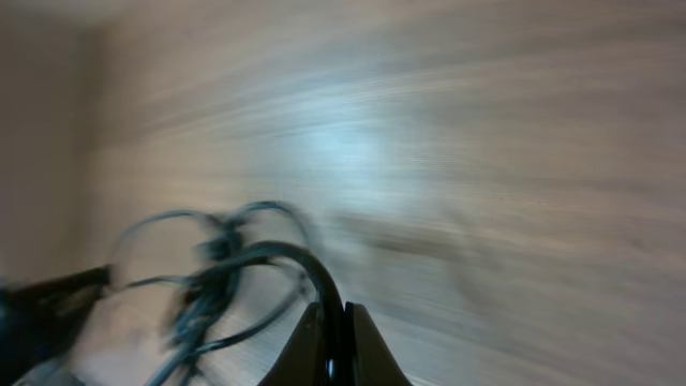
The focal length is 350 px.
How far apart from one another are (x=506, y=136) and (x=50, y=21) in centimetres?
95.0

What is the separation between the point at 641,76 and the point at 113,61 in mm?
848

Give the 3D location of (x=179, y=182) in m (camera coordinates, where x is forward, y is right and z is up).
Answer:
(0.553, -0.255, 0.015)

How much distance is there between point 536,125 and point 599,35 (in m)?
0.07

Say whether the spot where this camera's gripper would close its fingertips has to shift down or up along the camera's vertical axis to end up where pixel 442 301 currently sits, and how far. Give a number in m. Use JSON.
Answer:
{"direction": "down", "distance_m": 0.061}

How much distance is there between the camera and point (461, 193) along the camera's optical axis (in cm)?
29.4

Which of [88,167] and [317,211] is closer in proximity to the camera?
[317,211]

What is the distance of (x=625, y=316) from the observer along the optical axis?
230mm

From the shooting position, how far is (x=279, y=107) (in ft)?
1.39

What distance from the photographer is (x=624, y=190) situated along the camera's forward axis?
23.1 centimetres

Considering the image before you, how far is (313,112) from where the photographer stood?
15.44 inches

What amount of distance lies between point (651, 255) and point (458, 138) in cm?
15.2

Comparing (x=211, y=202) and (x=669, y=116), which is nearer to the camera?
(x=669, y=116)

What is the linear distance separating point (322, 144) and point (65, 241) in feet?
2.50

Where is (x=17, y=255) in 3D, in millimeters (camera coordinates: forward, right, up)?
(734, -687, -135)

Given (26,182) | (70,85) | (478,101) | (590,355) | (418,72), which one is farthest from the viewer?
(70,85)

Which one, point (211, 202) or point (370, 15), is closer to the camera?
point (370, 15)

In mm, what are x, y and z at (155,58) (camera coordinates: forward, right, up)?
(608, -323, 236)

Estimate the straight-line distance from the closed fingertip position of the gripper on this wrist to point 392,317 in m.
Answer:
0.26

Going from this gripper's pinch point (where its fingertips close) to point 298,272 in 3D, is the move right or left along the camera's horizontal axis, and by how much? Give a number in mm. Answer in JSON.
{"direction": "left", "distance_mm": 47}

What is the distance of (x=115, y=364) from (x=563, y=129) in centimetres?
83.8

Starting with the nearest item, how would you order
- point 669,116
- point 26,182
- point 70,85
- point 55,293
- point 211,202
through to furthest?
point 669,116, point 55,293, point 211,202, point 26,182, point 70,85

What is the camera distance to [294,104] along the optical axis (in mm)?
410

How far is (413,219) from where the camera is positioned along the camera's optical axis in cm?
31.9

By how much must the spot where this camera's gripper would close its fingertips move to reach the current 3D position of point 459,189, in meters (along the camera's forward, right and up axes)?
(0.201, 0.102, 0.037)

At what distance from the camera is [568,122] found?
0.25m

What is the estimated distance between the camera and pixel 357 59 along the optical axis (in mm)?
359
